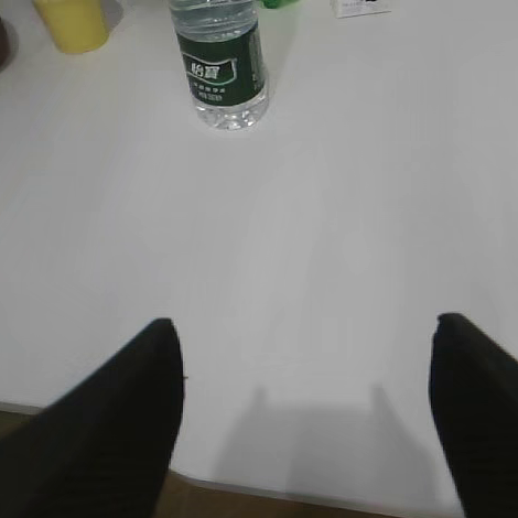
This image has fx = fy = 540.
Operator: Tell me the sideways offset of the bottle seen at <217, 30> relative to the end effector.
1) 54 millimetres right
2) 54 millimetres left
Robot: 2)
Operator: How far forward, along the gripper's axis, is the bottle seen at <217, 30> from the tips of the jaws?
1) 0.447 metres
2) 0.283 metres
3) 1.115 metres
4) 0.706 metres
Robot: 2)
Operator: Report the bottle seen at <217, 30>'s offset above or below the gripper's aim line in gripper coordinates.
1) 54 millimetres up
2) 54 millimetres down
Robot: 1)
